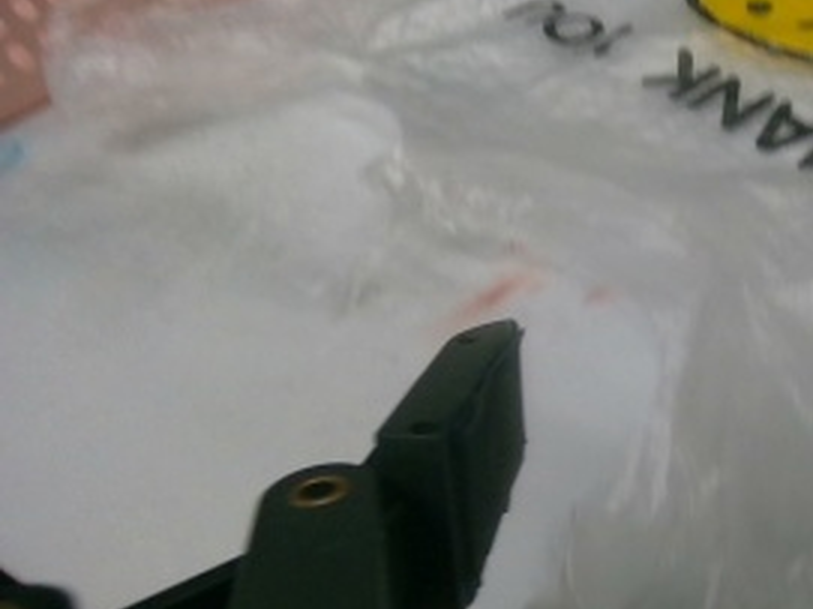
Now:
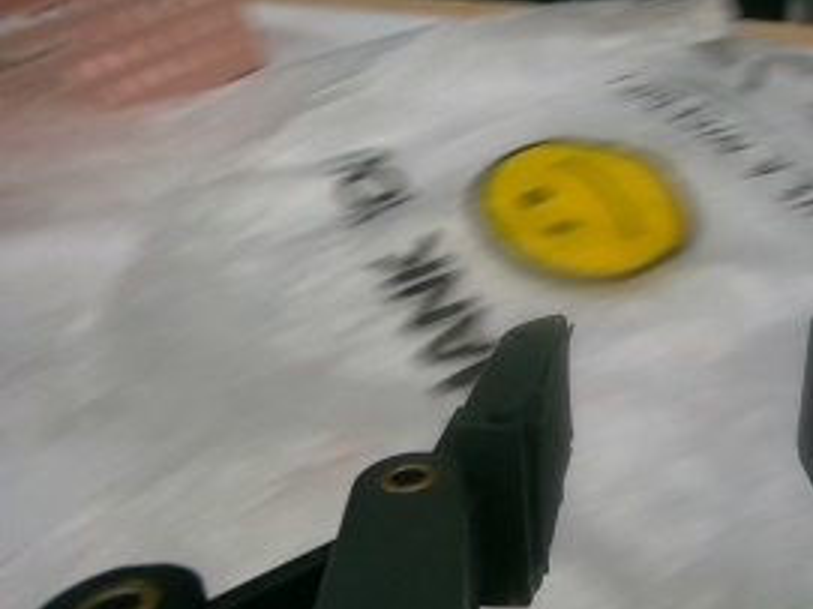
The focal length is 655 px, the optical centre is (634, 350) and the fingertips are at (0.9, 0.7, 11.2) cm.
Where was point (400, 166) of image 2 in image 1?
[582, 9]
